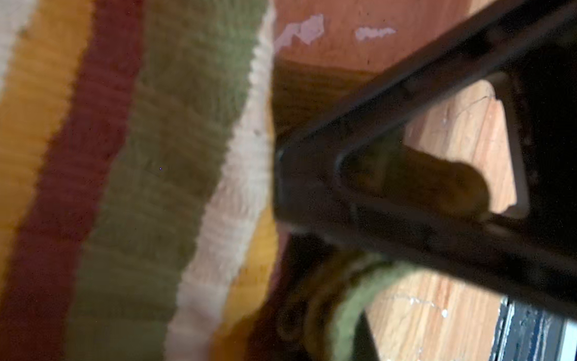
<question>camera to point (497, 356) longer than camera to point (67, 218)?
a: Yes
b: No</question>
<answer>a</answer>
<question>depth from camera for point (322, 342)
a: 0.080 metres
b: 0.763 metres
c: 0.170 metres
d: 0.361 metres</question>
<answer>a</answer>
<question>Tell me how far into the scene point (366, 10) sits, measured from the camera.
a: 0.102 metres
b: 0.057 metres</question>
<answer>a</answer>
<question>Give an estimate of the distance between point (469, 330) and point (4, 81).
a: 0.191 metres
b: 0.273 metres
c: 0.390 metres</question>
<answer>a</answer>
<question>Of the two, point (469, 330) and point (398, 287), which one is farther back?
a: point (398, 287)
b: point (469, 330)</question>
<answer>b</answer>
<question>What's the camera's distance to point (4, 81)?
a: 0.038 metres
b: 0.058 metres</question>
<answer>b</answer>
